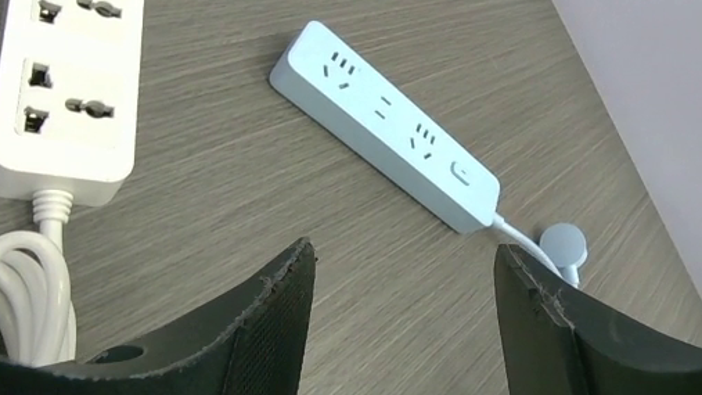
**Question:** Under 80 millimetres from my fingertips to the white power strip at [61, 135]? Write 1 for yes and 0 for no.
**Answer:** 0

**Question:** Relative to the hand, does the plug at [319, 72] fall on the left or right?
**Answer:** Left

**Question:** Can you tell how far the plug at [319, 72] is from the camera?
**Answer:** 313 millimetres

